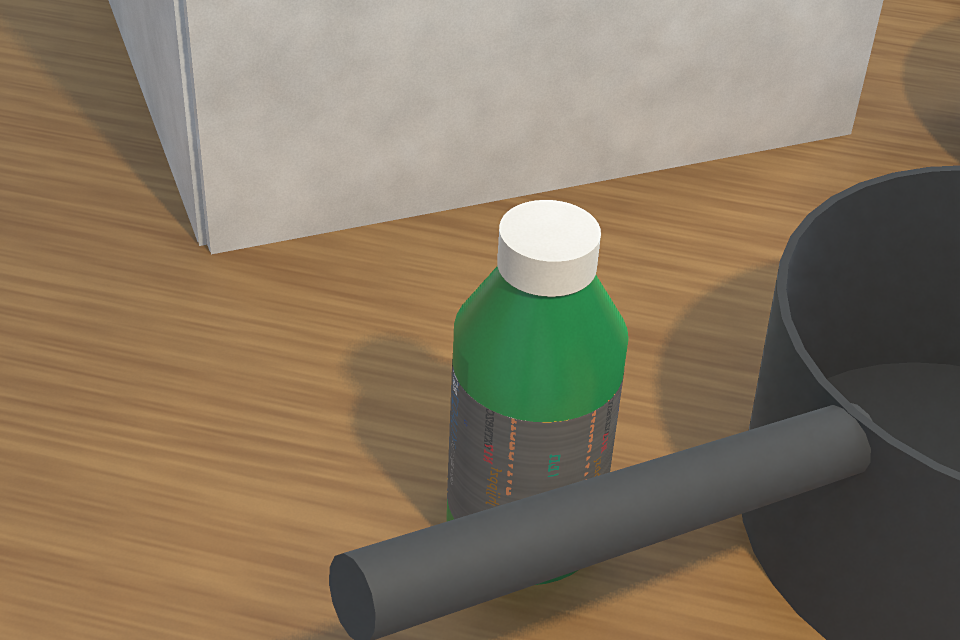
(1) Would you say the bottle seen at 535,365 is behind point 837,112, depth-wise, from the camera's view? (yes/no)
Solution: no
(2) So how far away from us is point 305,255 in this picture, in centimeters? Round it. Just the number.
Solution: 63
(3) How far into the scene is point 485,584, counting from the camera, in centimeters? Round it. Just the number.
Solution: 36
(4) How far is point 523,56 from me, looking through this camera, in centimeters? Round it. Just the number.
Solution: 62
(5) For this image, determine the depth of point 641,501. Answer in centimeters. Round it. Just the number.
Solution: 39
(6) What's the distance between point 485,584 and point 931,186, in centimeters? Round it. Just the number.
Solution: 26
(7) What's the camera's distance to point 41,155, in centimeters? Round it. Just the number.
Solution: 68
